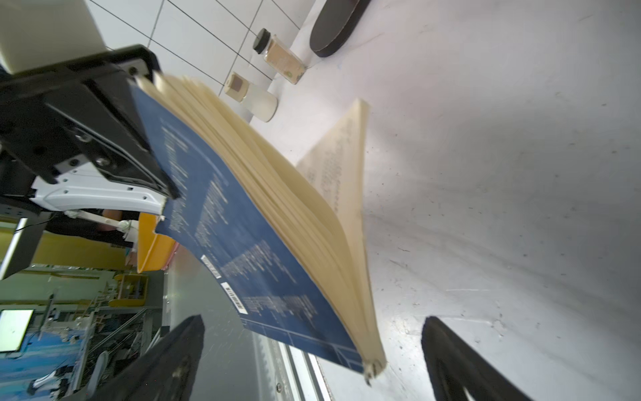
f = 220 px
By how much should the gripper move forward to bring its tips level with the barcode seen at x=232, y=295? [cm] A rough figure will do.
around 7 cm
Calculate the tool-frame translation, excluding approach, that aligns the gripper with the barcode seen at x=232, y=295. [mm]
left by 65 mm / down by 58 mm
